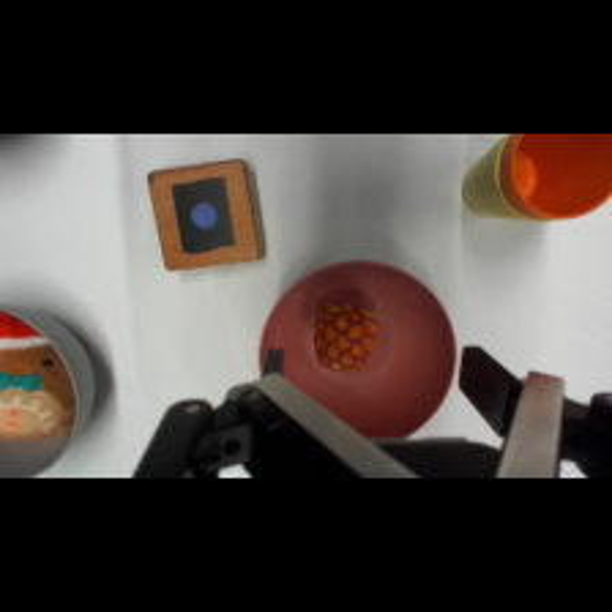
Which edge of the photo, left or right, is the pink bowl @ (411, 389) nearer to?

right

After a horizontal flip of the picture, which one should I tell a viewer is the rightmost, the red ball @ (348, 334) or the orange cup @ (547, 176)?

the red ball

Suppose a half-photo thumbnail must exclude the orange cup @ (547, 176). Which half, right or left, should it show?

left

Is the horizontal gap from the grey metal bowl @ (83, 370) to the left edge bigger than half the image width?

no

